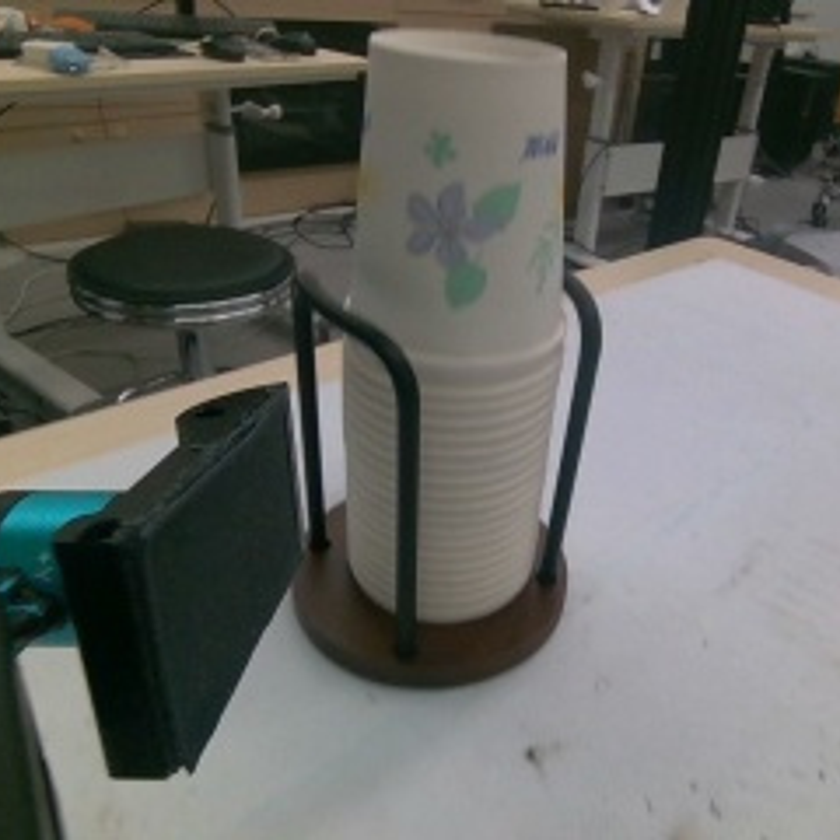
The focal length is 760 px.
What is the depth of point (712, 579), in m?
0.326
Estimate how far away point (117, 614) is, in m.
0.065
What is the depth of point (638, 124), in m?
2.382
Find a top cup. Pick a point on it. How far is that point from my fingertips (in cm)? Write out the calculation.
Where the fingertips would meet: pixel (589, 469), depth ≈ 11.4 cm
Top cup: pixel (456, 288), depth ≈ 20.7 cm
Ahead = object depth - fingertip depth = 20.7 - 11.4 = 9.3 cm
Right of the fingertips ≈ -2.8 cm
Down from the fingertips ≈ -4.3 cm
Distance = sqrt(ahead^2 + right^2 + down^2) = sqrt(9.3^2 + (-2.8)^2 + (-4.3)^2) = 10.6 cm
